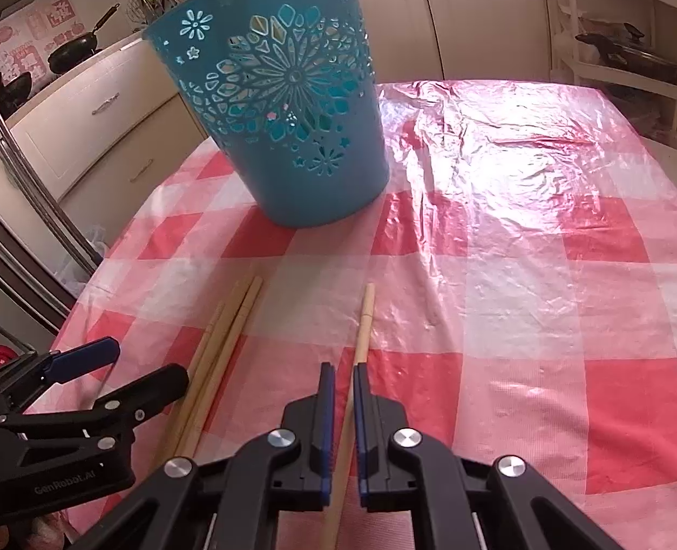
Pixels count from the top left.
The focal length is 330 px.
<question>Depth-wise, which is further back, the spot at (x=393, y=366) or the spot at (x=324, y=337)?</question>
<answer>spot at (x=324, y=337)</answer>
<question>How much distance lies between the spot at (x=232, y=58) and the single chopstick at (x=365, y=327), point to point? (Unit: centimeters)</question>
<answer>14.1</answer>
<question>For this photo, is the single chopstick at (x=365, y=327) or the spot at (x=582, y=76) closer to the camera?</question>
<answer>single chopstick at (x=365, y=327)</answer>
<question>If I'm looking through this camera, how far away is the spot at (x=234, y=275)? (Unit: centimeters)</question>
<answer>20.9</answer>
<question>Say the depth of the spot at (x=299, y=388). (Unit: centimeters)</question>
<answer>14.2</answer>
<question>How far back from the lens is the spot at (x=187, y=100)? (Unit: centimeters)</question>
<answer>15.9</answer>
